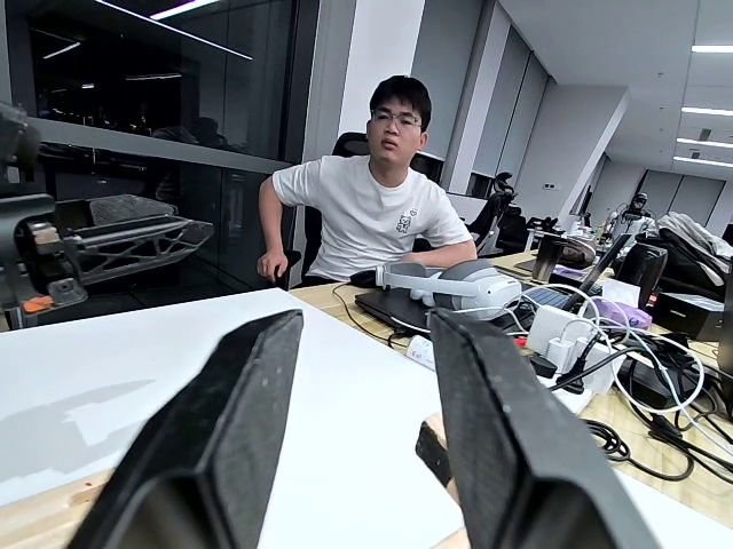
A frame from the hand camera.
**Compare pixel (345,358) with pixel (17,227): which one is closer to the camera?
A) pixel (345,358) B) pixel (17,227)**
B

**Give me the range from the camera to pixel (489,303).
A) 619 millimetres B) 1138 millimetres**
A

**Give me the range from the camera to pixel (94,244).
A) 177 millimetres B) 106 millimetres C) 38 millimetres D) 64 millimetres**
A

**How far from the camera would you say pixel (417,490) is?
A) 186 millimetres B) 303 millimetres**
B

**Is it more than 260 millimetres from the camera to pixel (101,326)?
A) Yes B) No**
A

